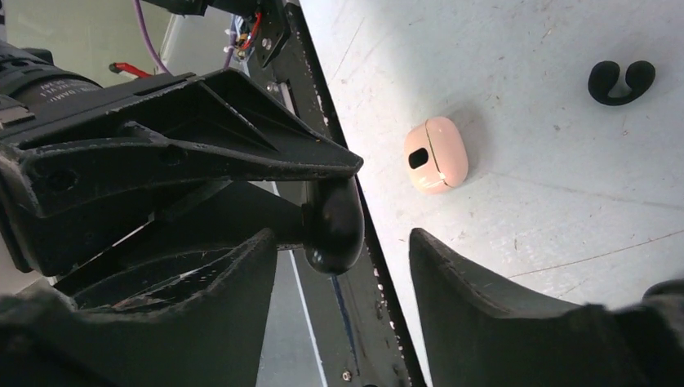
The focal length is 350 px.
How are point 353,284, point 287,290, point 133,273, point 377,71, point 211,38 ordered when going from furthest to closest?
point 211,38 > point 287,290 > point 353,284 > point 377,71 > point 133,273

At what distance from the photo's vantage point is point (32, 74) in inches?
5.92

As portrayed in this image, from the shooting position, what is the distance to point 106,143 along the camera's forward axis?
110mm

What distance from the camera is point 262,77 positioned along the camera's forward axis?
47.4cm

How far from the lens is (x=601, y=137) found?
0.624 feet

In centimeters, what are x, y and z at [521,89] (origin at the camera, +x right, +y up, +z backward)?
(11.5, 6.7, -22.3)

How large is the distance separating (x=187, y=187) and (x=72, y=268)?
0.059 m

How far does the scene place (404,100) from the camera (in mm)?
295

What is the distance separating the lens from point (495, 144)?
0.776 feet

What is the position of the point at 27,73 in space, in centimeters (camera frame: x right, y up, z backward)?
(-13.6, 5.2, -15.1)

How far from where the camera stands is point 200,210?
179mm

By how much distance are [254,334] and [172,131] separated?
8.8 centimetres

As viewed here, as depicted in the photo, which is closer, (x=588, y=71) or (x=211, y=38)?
(x=588, y=71)

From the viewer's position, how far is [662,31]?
172 millimetres

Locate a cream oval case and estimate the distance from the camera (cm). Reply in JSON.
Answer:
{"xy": [436, 154], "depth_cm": 24.4}

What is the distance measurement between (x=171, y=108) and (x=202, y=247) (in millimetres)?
63

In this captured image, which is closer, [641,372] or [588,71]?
[641,372]

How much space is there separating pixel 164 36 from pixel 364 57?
0.757 metres
